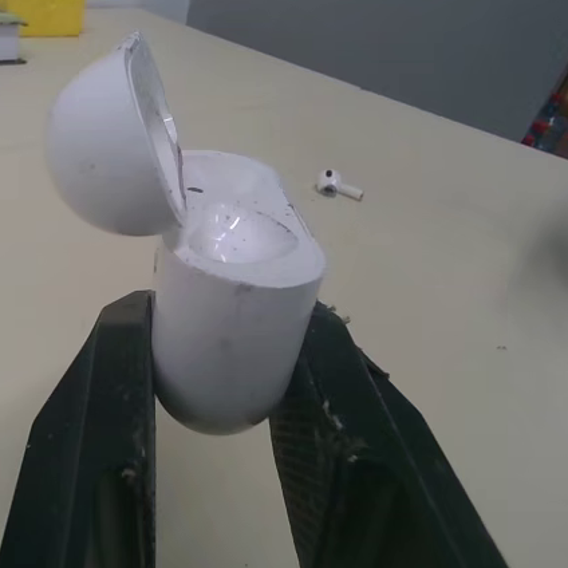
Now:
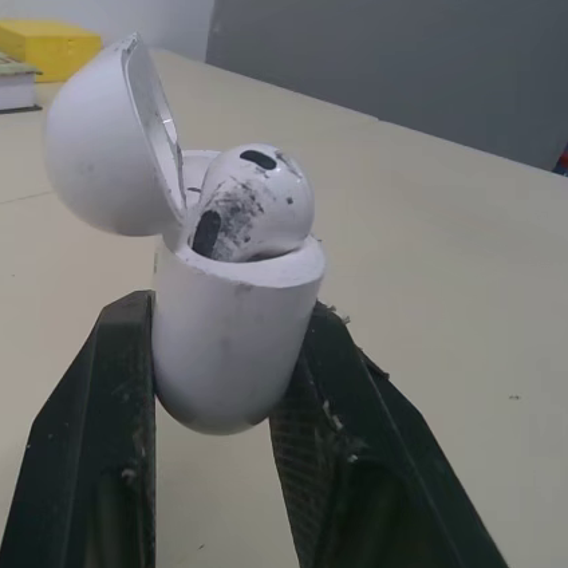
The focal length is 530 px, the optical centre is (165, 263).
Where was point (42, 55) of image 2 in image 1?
[24, 7]
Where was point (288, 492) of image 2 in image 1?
on the gripper
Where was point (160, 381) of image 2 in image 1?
on the gripper
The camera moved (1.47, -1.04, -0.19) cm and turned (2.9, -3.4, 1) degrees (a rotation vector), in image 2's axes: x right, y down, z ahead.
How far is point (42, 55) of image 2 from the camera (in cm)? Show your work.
In image 1: (24, 7)
Lens distortion: small
Without the rotation = (24, 7) rotated by (-2.9, 3.4, -1) degrees = (56, 45)
Shift in x = 56 - 42 = 14 px
Pixels from centre = 56 - 165 = -109 px
Depth = (focal length · move right - pixels from centre · move ahead) / shift = (530 · 1.47 - (-109) · (-0.19)) / 14 = (779.1 - 20.71) / 14 = 758.39 / 14 = 54.2 cm
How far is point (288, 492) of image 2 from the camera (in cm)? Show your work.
In image 1: it moves with the camera, so can't triangulate
Estimated depth ≈ 7.4 cm
